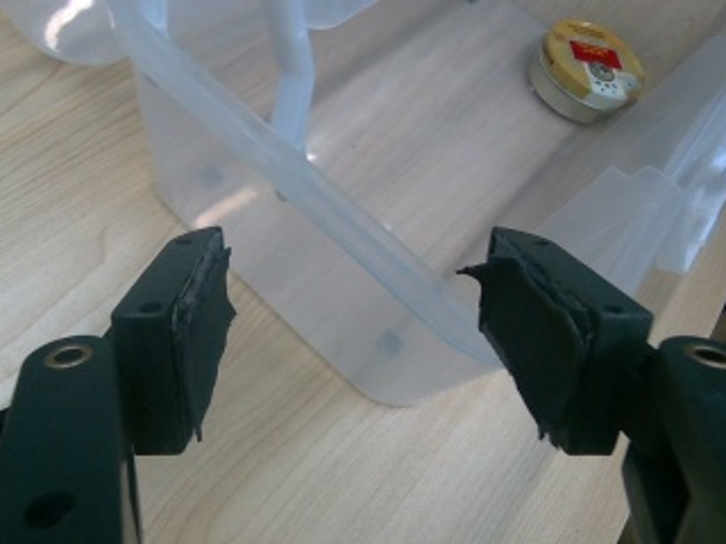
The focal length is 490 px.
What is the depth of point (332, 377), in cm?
21.7
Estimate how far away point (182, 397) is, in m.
0.08
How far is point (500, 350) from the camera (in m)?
0.10
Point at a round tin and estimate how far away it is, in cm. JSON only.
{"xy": [586, 73], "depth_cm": 30.3}
